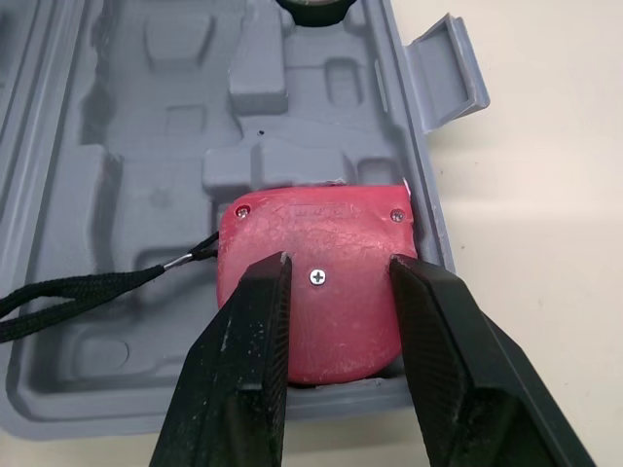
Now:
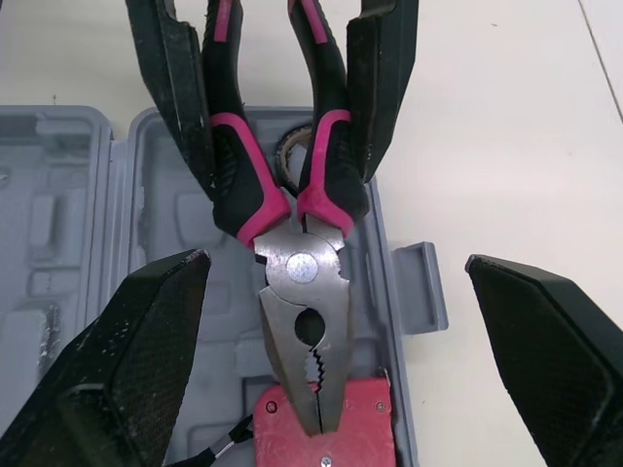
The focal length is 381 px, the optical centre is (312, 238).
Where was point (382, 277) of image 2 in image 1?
[395, 76]
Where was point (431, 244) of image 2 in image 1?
[459, 19]
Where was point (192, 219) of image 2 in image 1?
[163, 36]
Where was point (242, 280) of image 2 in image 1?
[221, 99]
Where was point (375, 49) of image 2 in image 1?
out of view
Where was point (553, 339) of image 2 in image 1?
on the gripper
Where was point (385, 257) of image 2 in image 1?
[399, 52]
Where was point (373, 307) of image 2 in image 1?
[386, 119]
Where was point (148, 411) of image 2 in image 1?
on the gripper
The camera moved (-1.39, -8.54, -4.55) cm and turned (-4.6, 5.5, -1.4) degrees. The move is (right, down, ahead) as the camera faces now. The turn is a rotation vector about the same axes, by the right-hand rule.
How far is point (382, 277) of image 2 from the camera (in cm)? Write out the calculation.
Match in image 1: (395, 76)
Lens distortion: small
Corrected for the turn = (395, 76) rotated by (4.6, -5.5, 1.4) degrees = (364, 43)
Shift in y = 43 - 277 = -234 px
Pixels from centre = 43 - 238 = -195 px
Depth = (focal length * move down - pixels from centre * move ahead) / shift = (381 * (-8.54) - (-195) * (-4.55)) / (-234) = (-3253.74 - 887.25) / (-234) = -4140.99 / (-234) = 17.7 cm
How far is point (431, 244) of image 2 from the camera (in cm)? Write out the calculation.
Match in image 1: (459, 19)
Lens distortion: small
Corrected for the turn = (459, 19) rotated by (4.6, -5.5, 1.4) degrees = (430, -12)
Shift in y = -12 - 244 = -256 px
Pixels from centre = -12 - 238 = -250 px
Depth = (focal length * move down - pixels from centre * move ahead) / shift = (381 * (-8.54) - (-250) * (-4.55)) / (-256) = (-3253.74 - 1137.5) / (-256) = -4391.24 / (-256) = 17.2 cm
